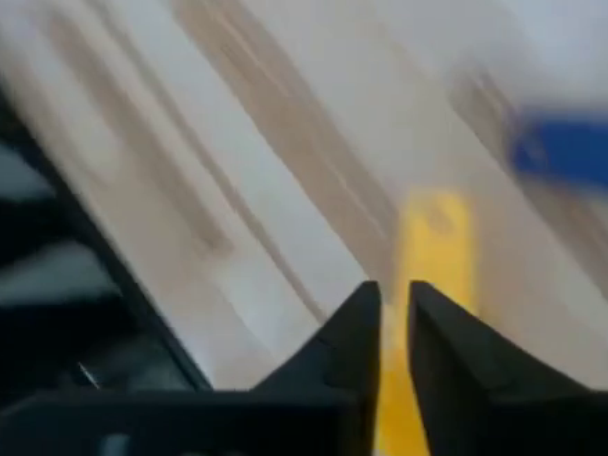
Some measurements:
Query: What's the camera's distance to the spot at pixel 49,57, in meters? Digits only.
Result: 0.311
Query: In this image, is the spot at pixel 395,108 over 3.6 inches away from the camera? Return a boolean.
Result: true
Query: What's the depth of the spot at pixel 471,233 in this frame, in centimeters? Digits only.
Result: 19.1
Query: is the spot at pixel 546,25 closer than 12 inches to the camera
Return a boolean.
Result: true
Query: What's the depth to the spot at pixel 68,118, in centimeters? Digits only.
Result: 30.6
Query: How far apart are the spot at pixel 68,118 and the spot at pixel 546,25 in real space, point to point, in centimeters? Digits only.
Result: 28.5
